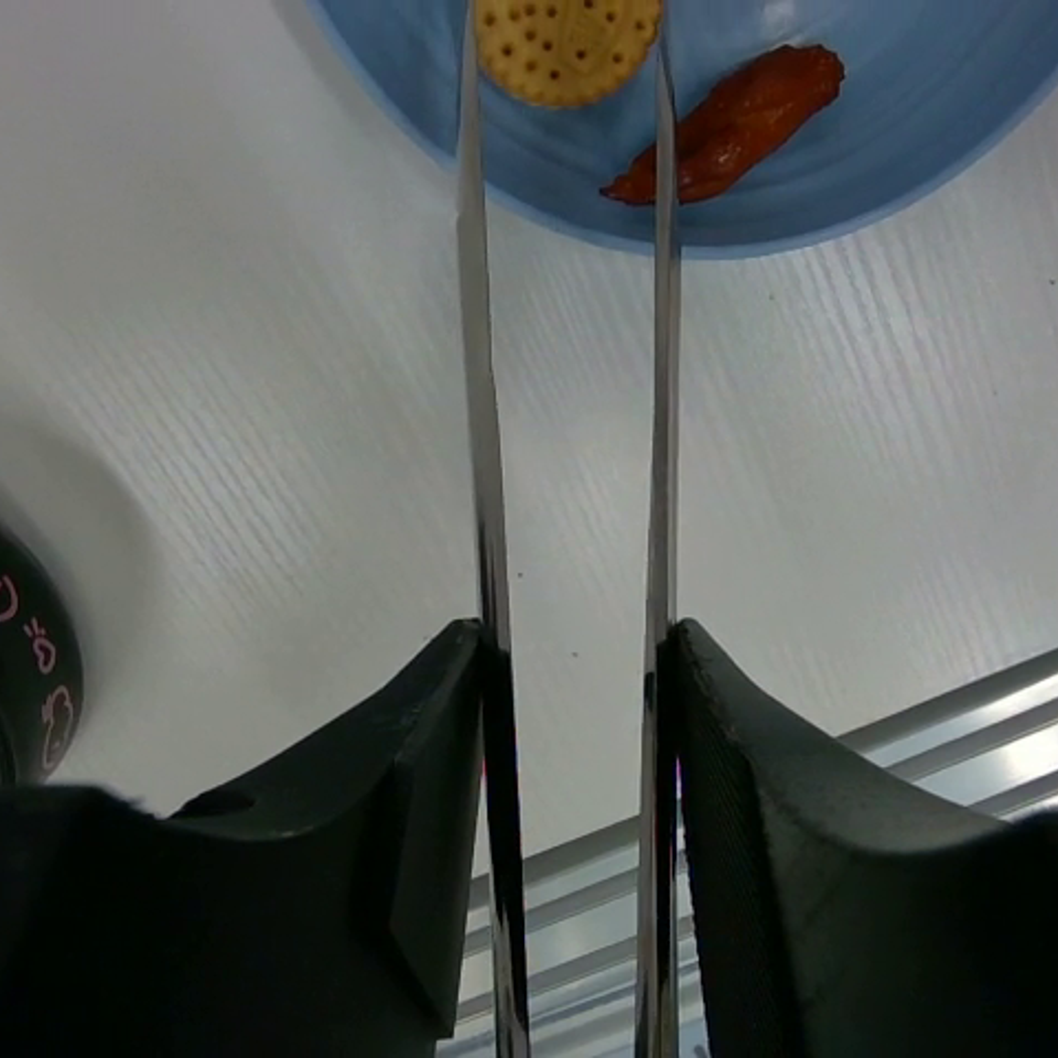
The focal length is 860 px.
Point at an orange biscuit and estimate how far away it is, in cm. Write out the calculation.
Pixel: (554, 54)
Endpoints: (481, 54), (646, 54)
Apparent size = 646 − 481 = 165 px
True size ≈ 3.7 cm
Distance = focal length × true size / apparent size = 860 × 3.7 / 165 = 19.3 cm
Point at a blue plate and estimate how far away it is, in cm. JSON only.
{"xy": [946, 76], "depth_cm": 20.5}
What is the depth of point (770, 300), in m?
0.23
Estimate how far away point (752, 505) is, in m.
0.26
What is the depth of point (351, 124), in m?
0.21
